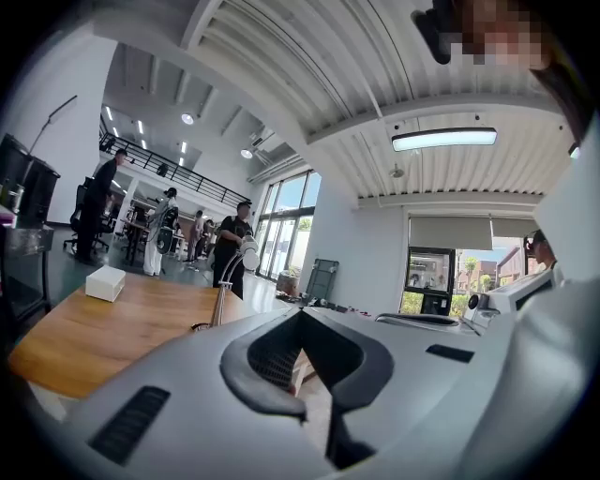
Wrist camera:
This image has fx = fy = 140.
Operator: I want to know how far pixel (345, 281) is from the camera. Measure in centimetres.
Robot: 301.5cm
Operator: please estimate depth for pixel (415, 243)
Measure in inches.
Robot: 95.6in
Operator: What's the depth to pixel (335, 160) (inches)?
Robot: 88.4in
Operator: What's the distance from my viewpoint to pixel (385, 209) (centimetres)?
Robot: 285.0cm
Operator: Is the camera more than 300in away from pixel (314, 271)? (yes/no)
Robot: no
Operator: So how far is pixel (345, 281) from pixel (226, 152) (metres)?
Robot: 7.524m
